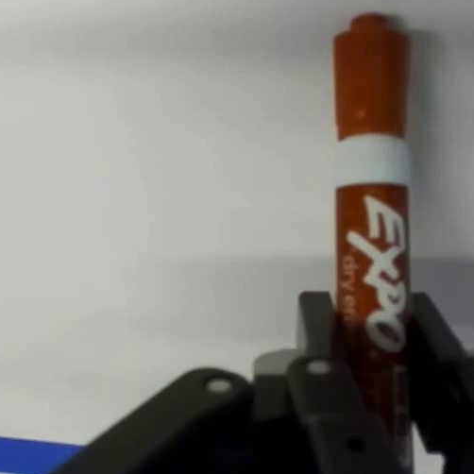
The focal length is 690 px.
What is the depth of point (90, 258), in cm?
22.0
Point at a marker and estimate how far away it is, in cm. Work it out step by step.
Pixel: (370, 45)
Edge pixels: (336, 241), (408, 241)
Size in pixels = 408 - 336 = 72 px
Physical size ≈ 1.6 cm
Distance = focal length * physical size / size in pixels = 690 * 1.6 / 72 = 15.3 cm
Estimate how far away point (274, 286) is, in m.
0.214
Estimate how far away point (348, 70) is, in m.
0.157
